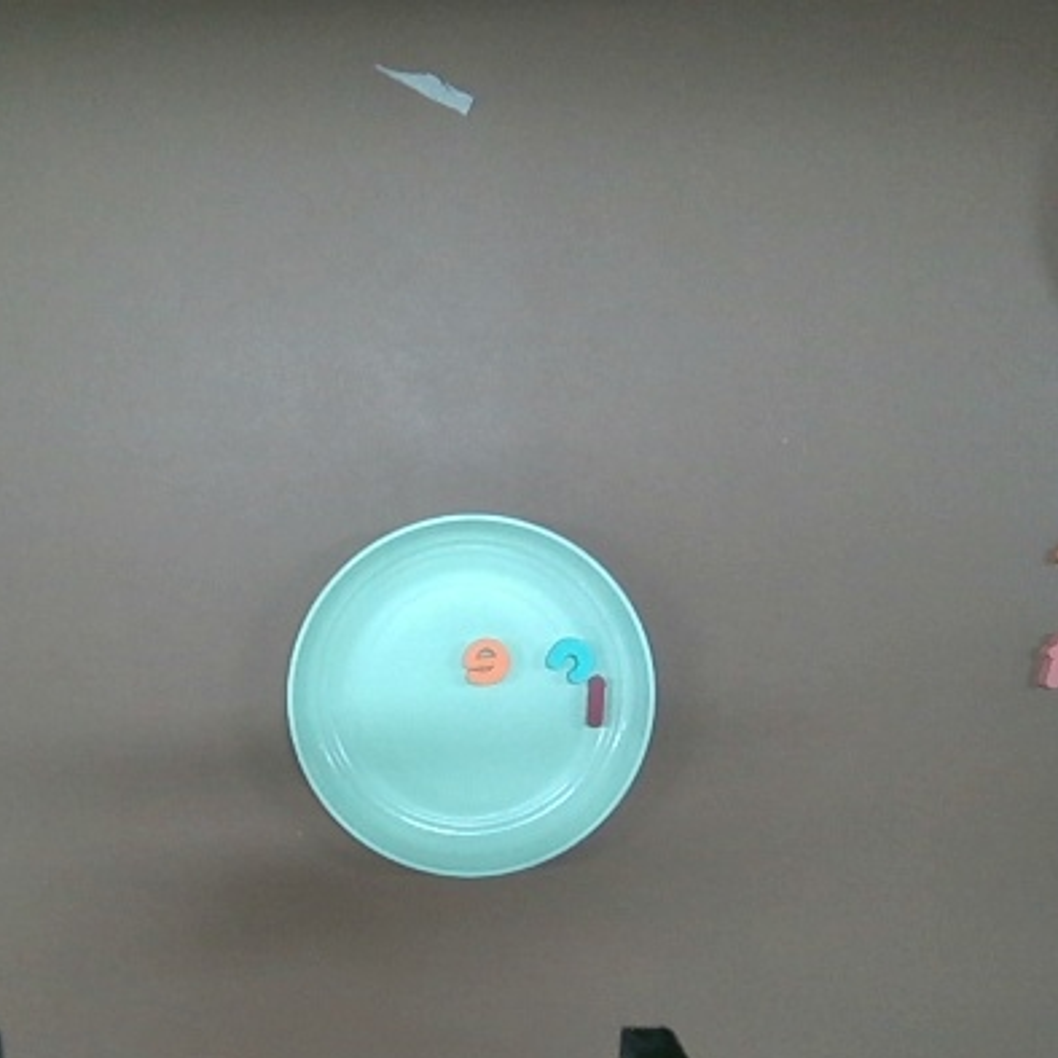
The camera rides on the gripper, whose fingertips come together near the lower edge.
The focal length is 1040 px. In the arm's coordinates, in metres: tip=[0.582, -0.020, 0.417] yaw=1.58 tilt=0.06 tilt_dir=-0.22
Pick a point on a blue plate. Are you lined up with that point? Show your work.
Blue plate: at (465, 777)
Spot straight below the gripper: (373, 658)
Error right in the image ≈ 0.050 m
Error up in the image ≈ -0.068 m
Image right, in the arm's axes = (cos(yaw), sin(yaw)) = (cos(1.58), sin(1.58)) = (-0.009, 1.000)
Image up, in the arm's axes = (-sin(yaw), cos(yaw)) = (-1.000, -0.009)
Move = error right · image right + error up · image up = 0.050 · (-0.009, 1.000) + (-0.068) · (-1.000, -0.009) = (0.068, 0.051) m
New position = tip + move = (0.582, -0.020) + (0.068, 0.051) = (0.650, 0.031) m
Distance to move = √(0.068² + 0.051²) = 0.085 m
Lined up (within 0.02 m)? 0.085 ≥ 0.02, so no
